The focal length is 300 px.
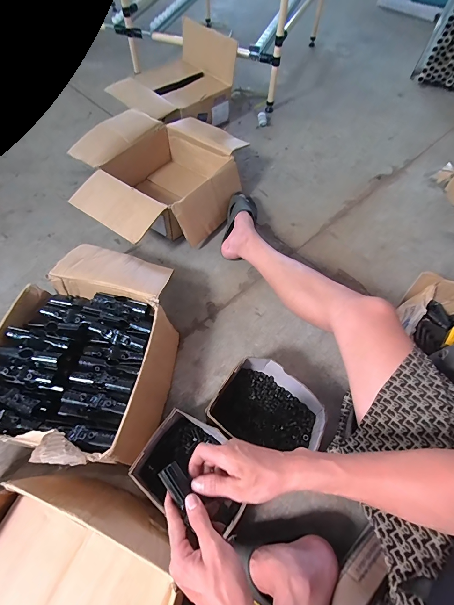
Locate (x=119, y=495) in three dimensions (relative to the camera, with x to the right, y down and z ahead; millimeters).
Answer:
(-199, 358, 551)

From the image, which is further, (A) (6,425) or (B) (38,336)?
(B) (38,336)

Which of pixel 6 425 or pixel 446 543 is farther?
pixel 6 425

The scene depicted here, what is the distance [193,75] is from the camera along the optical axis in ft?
3.931

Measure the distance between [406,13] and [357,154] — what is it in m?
1.577

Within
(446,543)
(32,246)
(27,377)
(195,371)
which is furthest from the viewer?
(32,246)

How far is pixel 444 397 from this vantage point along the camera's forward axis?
0.438m

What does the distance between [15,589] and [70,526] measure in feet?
0.318

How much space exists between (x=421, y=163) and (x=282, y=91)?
0.670 meters

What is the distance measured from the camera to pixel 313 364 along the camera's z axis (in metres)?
0.719

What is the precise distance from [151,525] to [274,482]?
268 millimetres

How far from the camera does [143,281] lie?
676 mm

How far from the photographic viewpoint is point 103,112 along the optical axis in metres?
1.246

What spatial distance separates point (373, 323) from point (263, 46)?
1165 mm

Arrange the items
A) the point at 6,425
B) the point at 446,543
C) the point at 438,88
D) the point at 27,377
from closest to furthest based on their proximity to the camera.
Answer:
the point at 446,543
the point at 6,425
the point at 27,377
the point at 438,88

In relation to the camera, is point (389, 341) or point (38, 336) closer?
point (389, 341)

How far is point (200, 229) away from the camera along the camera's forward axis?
2.828ft

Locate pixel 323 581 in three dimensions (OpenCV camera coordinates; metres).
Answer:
(0.141, 0.406, 0.432)

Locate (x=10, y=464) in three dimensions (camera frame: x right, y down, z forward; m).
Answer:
(-0.434, 0.326, 0.597)

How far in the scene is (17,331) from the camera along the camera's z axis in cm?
61.3

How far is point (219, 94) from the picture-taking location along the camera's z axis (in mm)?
1106

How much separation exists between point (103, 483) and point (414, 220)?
115.3 centimetres

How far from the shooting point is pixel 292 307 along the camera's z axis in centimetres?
67.6
